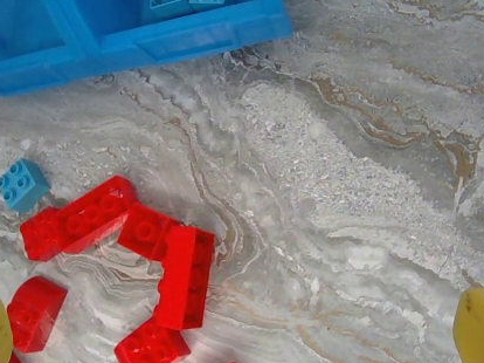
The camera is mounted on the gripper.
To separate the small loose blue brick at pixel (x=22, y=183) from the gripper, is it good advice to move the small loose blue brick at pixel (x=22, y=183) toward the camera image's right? no
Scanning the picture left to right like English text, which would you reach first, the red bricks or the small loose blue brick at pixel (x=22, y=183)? the small loose blue brick
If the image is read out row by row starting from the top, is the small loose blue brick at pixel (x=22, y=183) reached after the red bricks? no
